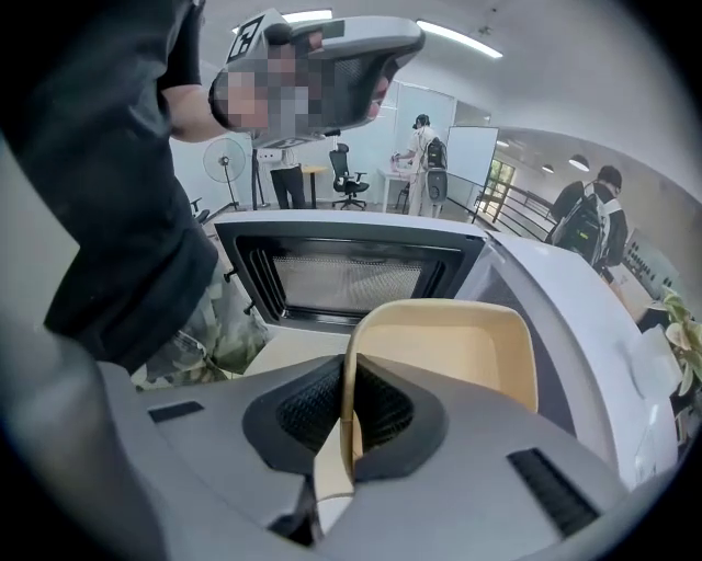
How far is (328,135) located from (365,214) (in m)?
0.11

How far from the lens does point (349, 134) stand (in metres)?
2.65

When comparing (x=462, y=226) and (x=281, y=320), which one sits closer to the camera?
(x=462, y=226)

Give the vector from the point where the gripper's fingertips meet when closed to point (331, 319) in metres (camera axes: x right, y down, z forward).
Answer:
(-0.032, 0.033, 0.221)

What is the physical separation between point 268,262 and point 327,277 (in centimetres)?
9.9

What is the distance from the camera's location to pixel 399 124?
2433 millimetres

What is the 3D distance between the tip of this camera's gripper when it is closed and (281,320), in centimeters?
27.4

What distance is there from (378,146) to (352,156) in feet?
1.84

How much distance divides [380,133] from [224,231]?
3.69m

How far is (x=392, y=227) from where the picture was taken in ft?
0.61

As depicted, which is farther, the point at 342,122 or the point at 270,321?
the point at 270,321

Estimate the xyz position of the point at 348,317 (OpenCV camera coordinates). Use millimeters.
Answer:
(-6, 82, 330)

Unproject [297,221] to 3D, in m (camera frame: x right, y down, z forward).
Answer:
(-0.064, -0.066, 0.189)

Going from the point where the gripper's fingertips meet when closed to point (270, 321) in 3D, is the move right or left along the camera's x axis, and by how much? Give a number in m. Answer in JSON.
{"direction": "left", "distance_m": 0.173}

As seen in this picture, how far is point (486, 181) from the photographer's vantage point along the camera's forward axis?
1.84 metres

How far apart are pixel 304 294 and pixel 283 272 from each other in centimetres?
6.0

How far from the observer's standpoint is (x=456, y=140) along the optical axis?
2135 millimetres

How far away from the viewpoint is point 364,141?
2.74 metres

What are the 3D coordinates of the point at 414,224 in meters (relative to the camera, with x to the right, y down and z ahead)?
(0.074, -0.062, 0.185)

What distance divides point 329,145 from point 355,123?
351.9 cm

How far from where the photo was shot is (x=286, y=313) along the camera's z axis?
0.33 metres

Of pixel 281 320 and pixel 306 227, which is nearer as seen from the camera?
pixel 306 227

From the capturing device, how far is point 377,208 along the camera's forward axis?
3.28m

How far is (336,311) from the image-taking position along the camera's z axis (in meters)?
0.33
